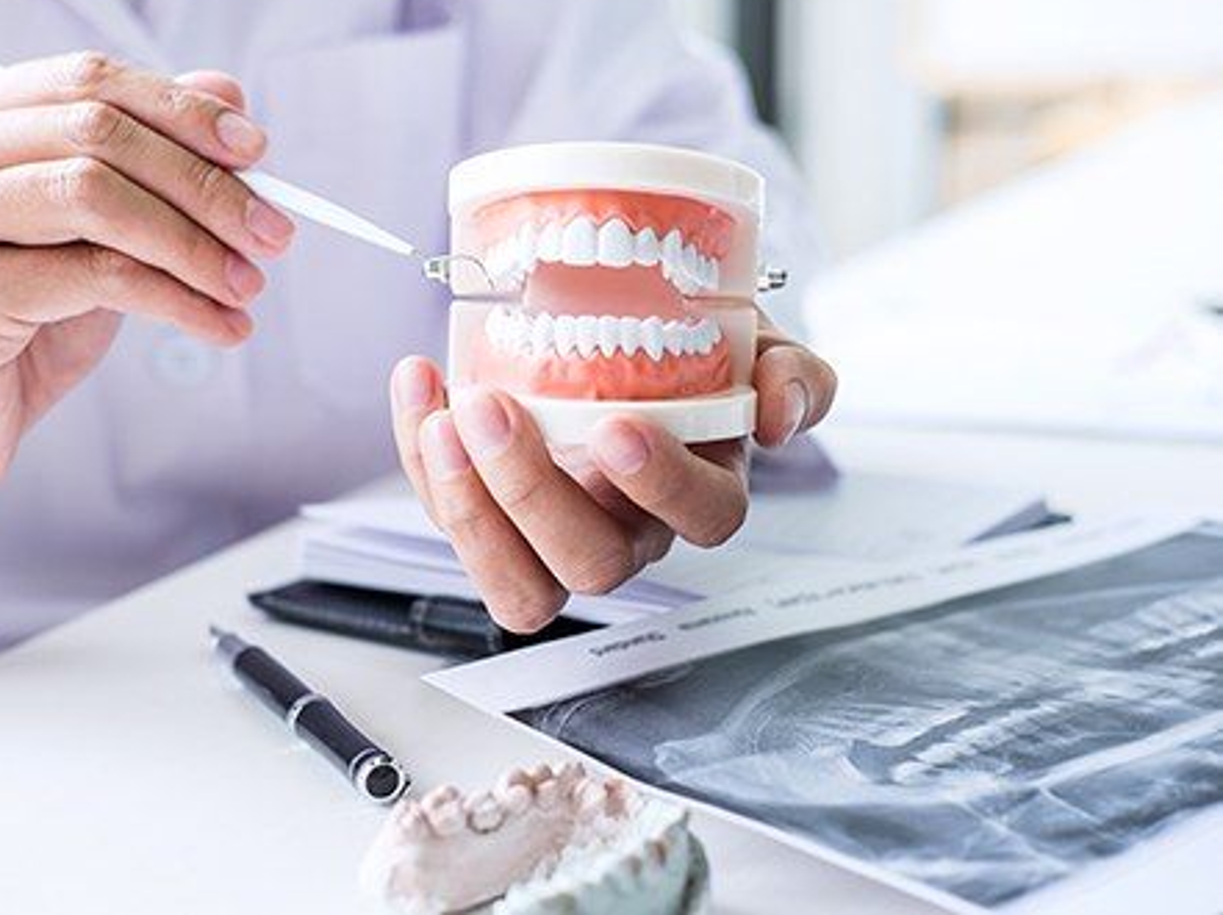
Prompt: Length of the dental teeth model seen at <539, 849> (longest side)?
Response: It's 6.3 centimeters long.

Prompt: Range to the black pen seen at <403, 619>?
Response: 59.9 centimeters from the camera.

Prompt: the black pen seen at <403, 619>, width
Response: Around 1.3 centimeters, I'd say.

Prompt: When you look at this picture and think about how far things are from the camera, which would you say is nearer, the stack of paper seen at <686, 569> or the dental teeth model seen at <539, 849>?
Response: The nearer one is the dental teeth model.

Prompt: Quick one: depth of the metal dental probe seen at <334, 217>?
Response: 55.1 centimeters or so.

